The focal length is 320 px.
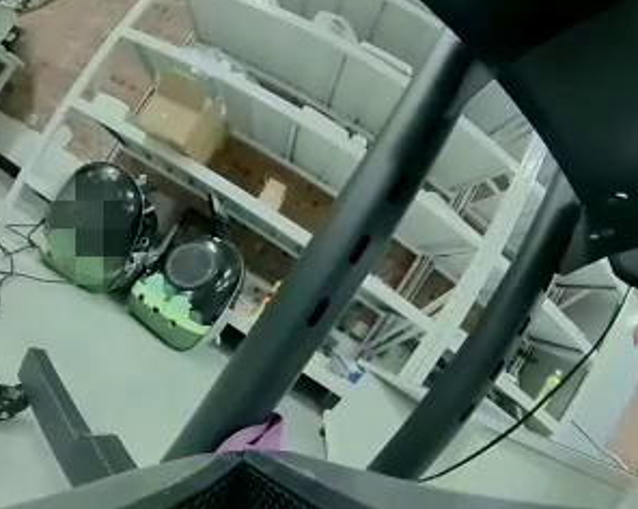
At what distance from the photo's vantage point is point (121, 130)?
1.217 m

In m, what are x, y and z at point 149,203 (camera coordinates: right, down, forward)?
(-0.619, -0.205, 1.105)

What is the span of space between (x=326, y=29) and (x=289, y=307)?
67.21 inches

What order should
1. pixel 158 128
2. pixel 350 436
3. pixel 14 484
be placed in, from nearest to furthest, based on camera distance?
pixel 14 484, pixel 350 436, pixel 158 128

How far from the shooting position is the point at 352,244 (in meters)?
0.222

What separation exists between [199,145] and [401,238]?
4.231 ft

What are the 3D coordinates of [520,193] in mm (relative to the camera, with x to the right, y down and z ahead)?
(941, -294, 1483)

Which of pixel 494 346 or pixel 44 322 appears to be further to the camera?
pixel 44 322

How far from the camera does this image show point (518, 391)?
143.9 cm

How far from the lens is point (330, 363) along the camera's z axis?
149.6 centimetres

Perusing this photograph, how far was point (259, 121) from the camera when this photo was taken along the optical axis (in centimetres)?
157.8

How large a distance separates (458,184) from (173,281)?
5.553 feet

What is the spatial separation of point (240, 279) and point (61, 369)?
688mm

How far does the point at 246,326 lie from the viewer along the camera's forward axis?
1.249 m

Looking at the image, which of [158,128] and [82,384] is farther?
[158,128]

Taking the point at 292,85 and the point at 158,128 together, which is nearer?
the point at 158,128

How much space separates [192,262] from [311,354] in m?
0.873

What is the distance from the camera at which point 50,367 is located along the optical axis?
0.998 feet

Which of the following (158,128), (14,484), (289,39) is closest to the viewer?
(14,484)

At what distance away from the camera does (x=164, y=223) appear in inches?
51.17

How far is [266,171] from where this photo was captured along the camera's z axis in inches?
77.50

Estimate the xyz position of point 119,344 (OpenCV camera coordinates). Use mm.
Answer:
(-523, 235, 733)

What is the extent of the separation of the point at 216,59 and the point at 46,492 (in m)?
1.621
